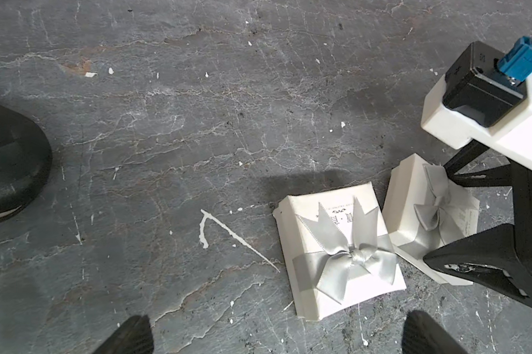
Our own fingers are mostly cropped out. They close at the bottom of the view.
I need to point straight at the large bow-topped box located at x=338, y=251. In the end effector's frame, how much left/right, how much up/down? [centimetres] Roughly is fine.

4 cm right, 6 cm down

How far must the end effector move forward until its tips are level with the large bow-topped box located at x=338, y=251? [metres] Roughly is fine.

0.10 m

